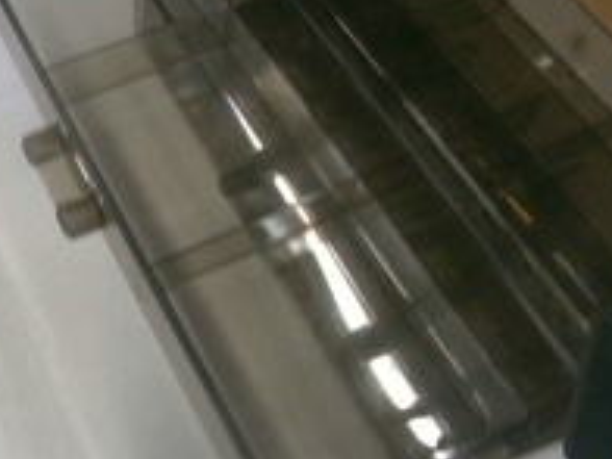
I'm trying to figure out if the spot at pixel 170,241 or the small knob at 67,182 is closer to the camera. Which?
The small knob at 67,182
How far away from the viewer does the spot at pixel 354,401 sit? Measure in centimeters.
24.7 centimeters
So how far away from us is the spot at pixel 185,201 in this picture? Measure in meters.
0.275 meters
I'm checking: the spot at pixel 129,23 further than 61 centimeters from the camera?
No
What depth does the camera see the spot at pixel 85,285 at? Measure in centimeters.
24.7 centimeters
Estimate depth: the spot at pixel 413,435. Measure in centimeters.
24.2 centimeters
